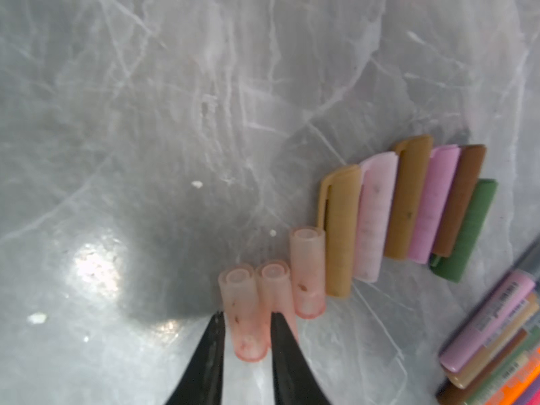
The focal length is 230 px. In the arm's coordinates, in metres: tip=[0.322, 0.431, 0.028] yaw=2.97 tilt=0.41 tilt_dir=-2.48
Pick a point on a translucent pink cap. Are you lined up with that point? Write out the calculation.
Translucent pink cap: pixel (237, 280)
Spot straight below the gripper: (243, 324)
Gap right in the picture ≈ -0.002 m
Gap up in the picture ≈ 0.019 m
Picture right, in the arm's axes = (cos(yaw), sin(yaw)) = (cos(2.97), sin(2.97)) = (-0.985, 0.171)
Picture up, in the arm's axes = (-sin(yaw), cos(yaw)) = (-0.171, -0.985)
Move = gap right × picture right + gap up × picture up = -0.002 × (-0.985, 0.171) + 0.019 × (-0.171, -0.985) = (-0.001, -0.019) m
New position = tip + move = (0.322, 0.431) + (-0.001, -0.019) = (0.321, 0.412) m
Length of the move = √((-0.001)² + (-0.019)²) = 0.019 m
Lined up (within 0.02 m)? 0.019 < 0.02, so yes
